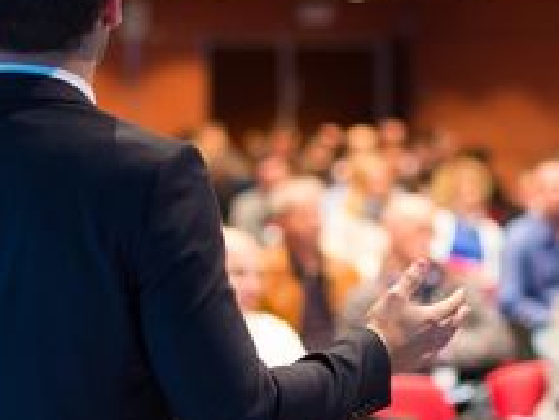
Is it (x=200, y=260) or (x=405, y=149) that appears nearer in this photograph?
(x=200, y=260)

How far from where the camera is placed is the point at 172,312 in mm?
1872

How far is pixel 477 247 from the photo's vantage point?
32.4ft

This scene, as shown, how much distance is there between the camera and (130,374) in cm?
192

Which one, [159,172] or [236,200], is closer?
[159,172]

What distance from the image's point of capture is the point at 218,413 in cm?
187

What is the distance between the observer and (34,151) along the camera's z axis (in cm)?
196

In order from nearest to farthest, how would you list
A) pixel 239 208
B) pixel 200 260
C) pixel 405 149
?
pixel 200 260, pixel 239 208, pixel 405 149

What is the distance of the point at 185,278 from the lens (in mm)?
1881

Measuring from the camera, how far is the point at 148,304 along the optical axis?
6.20 ft

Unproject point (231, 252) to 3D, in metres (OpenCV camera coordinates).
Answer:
(-0.15, 0.13, 6.18)

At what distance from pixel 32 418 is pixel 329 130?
13323 millimetres

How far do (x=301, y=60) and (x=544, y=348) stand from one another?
11839 mm

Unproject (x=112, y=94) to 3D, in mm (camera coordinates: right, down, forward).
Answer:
(-1434, -990, 17088)

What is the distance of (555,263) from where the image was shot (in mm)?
9379

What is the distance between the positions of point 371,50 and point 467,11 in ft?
3.59

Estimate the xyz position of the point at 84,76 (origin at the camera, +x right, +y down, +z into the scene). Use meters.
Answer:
(-0.20, -0.14, 2.02)

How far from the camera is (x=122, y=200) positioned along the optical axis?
190cm

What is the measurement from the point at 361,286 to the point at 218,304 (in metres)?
5.62

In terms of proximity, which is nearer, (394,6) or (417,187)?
(417,187)

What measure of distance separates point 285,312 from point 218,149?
18.4 ft

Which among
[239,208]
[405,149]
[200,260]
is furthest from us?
[405,149]

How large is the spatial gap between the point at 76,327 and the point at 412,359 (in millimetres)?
379
